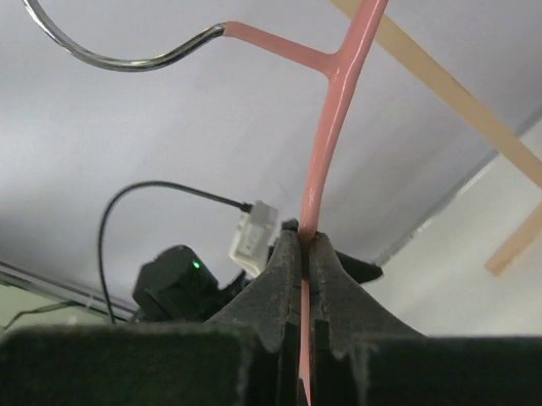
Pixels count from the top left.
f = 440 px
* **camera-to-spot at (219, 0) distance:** 60 cm
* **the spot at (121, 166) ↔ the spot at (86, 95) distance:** 13 cm
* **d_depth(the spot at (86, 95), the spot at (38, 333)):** 64 cm
